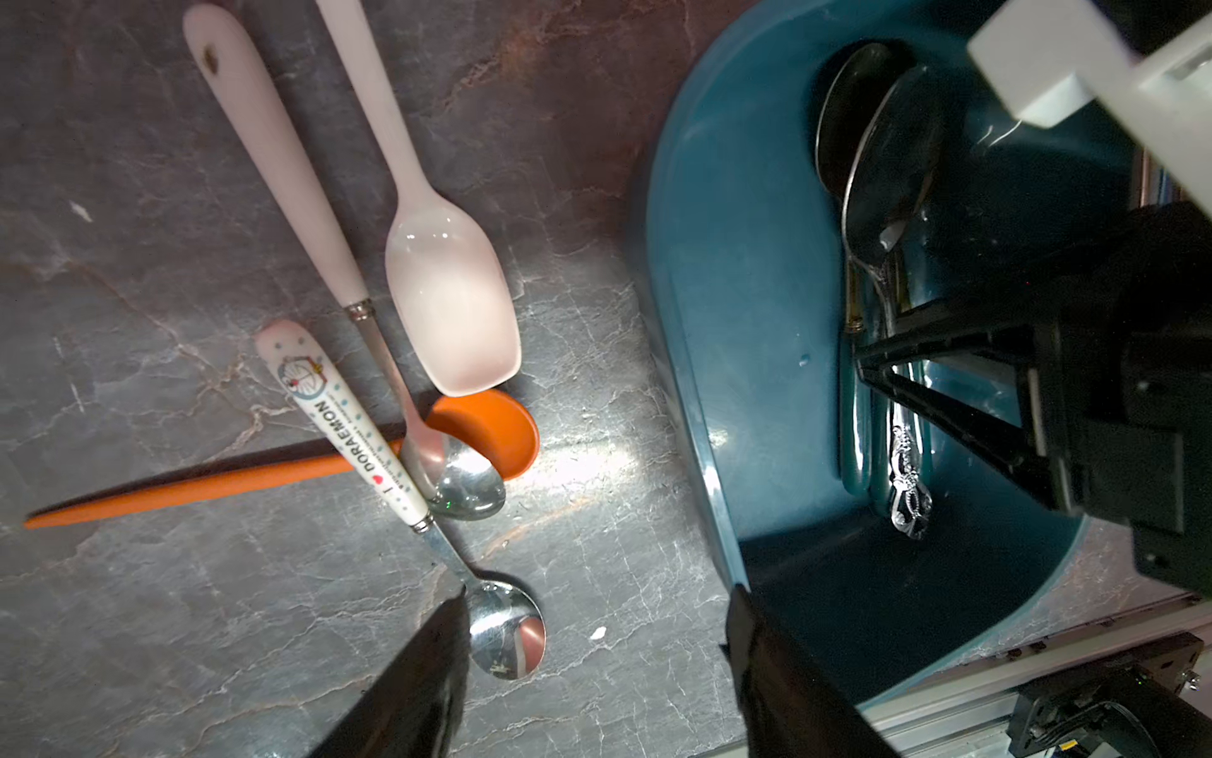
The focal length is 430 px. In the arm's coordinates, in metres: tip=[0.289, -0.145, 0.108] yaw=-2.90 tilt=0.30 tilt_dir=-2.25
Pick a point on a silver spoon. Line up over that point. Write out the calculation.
Silver spoon: at (507, 619)
Going straight down, the gripper lands at: (548, 436)
Gap right in the image ≈ -0.022 m
Gap up in the image ≈ -0.074 m
Image right, in the arm's axes = (cos(yaw), sin(yaw)) = (cos(-2.90), sin(-2.90)) = (-0.971, -0.239)
Image up, in the arm's axes = (-sin(yaw), cos(yaw)) = (0.239, -0.971)
Move = gap right × image right + gap up × image up = -0.022 × (-0.971, -0.239) + (-0.074) × (0.239, -0.971) = (0.004, 0.077) m
Goal = tip + move = (0.289, -0.145) + (0.004, 0.077) = (0.293, -0.068) m
Distance to move = √(0.004² + 0.077²) = 0.077 m
Lined up to begin with (within 0.02 m)? 0.077 ≥ 0.02, so no
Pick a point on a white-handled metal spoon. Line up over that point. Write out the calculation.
White-handled metal spoon: at (456, 477)
Going straight down, the gripper lands at: (548, 436)
Gap right in the image ≈ -0.038 m
Gap up in the image ≈ -0.007 m
Image right, in the arm's axes = (cos(yaw), sin(yaw)) = (cos(-2.90), sin(-2.90)) = (-0.971, -0.239)
Image up, in the arm's axes = (-sin(yaw), cos(yaw)) = (0.239, -0.971)
Move = gap right × image right + gap up × image up = -0.038 × (-0.971, -0.239) + (-0.007) × (0.239, -0.971) = (0.035, 0.016) m
Goal = tip + move = (0.289, -0.145) + (0.035, 0.016) = (0.324, -0.129) m
Distance to move = √(0.035² + 0.016²) = 0.038 m
Lined up to begin with (within 0.02 m)? 0.038 ≥ 0.02, so no
